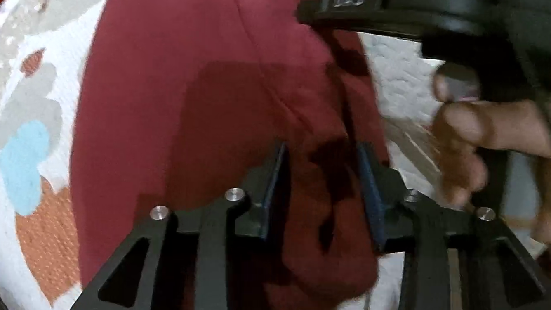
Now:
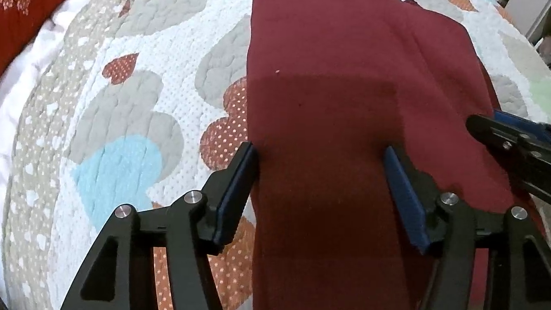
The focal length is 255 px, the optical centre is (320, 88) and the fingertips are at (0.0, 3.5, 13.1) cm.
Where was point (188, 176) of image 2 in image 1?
[62, 152]
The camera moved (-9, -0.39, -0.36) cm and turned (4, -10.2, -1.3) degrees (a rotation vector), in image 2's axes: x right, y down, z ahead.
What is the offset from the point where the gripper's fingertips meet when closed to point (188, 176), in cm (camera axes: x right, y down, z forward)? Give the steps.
Match in image 1: (62, 152)
Lens distortion: too large to triangulate
Depth by eye ≈ 14.9 cm
Right of the camera ≈ -9.0 cm
Down from the camera ≈ 5.9 cm
From the fingertips = (right, down, depth) − fingertips = (-9.0, 5.9, 14.9) − (0.0, 3.5, 13.1) = (-9.0, 2.4, 1.8) cm
Between the fingers? no
